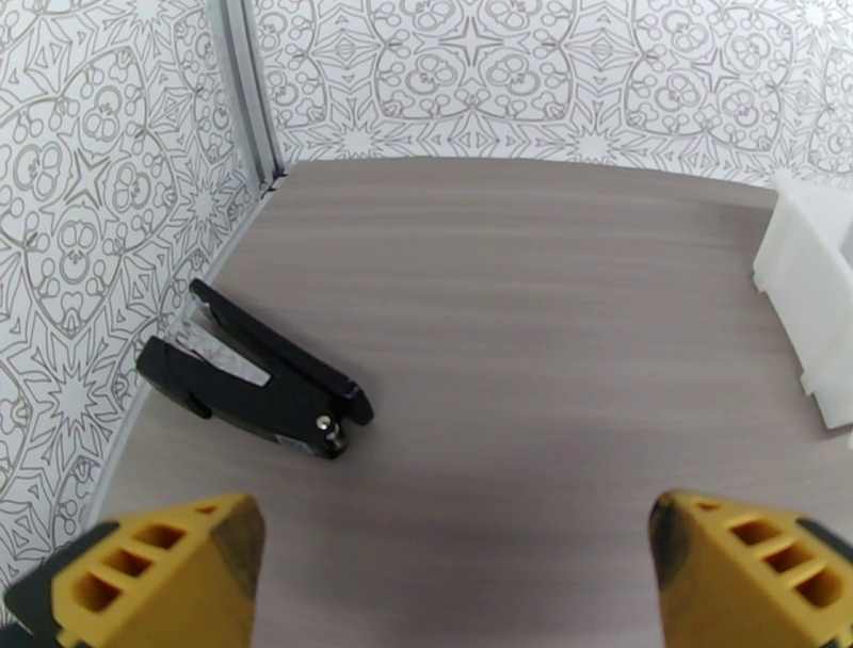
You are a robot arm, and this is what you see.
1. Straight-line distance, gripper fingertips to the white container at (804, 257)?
26.2 centimetres
